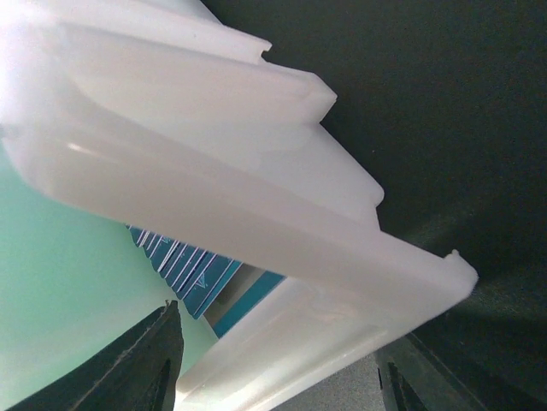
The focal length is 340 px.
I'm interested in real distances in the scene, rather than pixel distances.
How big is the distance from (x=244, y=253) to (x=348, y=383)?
79 mm

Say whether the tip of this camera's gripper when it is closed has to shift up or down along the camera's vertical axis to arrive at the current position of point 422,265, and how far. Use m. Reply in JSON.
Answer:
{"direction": "up", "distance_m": 0.022}

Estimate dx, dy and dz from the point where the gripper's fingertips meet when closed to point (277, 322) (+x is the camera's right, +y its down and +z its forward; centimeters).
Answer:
(-0.2, -0.7, -2.1)

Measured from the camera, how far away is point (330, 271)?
6.0 centimetres

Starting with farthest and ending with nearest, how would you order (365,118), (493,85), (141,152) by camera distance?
1. (365,118)
2. (493,85)
3. (141,152)

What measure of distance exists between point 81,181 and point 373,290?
5.4 cm

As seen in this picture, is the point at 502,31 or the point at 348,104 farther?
the point at 348,104

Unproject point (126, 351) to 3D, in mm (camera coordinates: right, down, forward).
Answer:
(-29, 29, 64)

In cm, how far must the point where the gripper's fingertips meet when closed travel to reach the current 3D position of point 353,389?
3.8

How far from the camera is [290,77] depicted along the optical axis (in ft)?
0.310

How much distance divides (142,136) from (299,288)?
0.136 ft

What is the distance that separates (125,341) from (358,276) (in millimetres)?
50

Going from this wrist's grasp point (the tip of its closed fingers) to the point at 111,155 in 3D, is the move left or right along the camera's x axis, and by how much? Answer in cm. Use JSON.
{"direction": "left", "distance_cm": 2.8}

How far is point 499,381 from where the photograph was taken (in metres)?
0.054

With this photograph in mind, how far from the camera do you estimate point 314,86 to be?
0.095m

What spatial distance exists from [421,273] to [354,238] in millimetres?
15

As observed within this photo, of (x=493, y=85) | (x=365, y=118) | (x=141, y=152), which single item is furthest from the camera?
(x=365, y=118)

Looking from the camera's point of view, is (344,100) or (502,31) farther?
(344,100)

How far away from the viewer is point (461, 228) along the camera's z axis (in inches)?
3.23

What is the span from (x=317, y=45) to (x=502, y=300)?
3.29 inches

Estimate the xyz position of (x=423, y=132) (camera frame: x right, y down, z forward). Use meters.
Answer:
(0.038, -0.019, 0.083)

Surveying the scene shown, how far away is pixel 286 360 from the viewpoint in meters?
0.082

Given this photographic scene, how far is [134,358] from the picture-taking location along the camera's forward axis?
0.065 metres

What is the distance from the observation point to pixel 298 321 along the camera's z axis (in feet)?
0.240

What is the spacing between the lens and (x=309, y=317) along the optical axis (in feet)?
0.235

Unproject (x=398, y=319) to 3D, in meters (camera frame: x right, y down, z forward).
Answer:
(0.025, 0.023, 0.067)

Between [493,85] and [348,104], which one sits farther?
[348,104]
